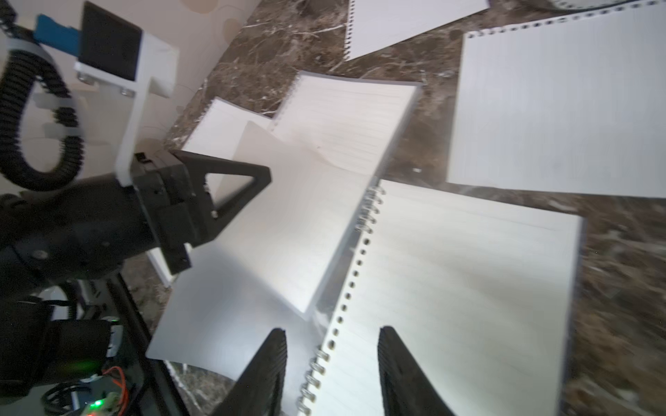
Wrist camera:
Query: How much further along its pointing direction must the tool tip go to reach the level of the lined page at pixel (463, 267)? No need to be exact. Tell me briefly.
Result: The lined page at pixel (463, 267): 8 centimetres.
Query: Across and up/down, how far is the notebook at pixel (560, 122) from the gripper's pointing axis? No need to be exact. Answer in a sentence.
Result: Move 19 centimetres right and 6 centimetres up.
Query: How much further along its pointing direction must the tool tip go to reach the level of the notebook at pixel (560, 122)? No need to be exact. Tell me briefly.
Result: The notebook at pixel (560, 122): 14 centimetres.
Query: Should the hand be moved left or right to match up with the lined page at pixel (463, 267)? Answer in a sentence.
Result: That's right.
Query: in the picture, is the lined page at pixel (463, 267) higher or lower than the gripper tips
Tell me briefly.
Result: In the picture, the lined page at pixel (463, 267) appears higher than the gripper tips.
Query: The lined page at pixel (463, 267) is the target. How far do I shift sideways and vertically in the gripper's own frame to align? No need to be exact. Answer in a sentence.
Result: Go 10 centimetres right and 3 centimetres down.
